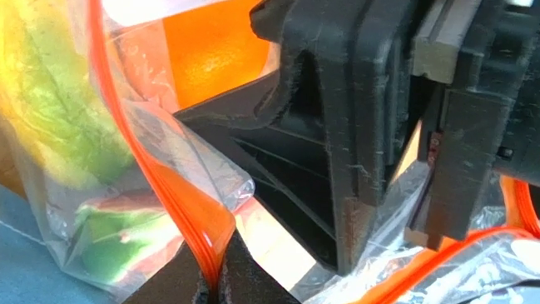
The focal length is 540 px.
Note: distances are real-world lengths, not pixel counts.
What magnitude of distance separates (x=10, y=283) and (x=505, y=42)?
0.178 meters

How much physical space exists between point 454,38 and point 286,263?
0.978 feet

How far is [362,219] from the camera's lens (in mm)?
133

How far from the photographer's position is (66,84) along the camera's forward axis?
20.1cm

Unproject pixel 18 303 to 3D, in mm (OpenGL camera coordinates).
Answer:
(-92, -56, -189)

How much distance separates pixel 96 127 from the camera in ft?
0.664

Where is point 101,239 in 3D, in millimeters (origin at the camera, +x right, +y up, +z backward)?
(-65, -33, -201)

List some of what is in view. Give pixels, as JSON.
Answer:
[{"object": "orange-red zip strip", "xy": [102, 74]}]

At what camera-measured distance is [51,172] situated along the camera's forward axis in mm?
204

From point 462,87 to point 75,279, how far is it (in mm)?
175

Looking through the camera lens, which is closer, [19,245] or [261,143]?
[261,143]

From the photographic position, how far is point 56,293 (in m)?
0.205

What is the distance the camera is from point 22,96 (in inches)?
7.89

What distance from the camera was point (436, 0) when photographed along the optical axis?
0.302 ft

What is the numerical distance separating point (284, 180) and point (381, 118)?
67 mm

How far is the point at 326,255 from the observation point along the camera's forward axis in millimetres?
166
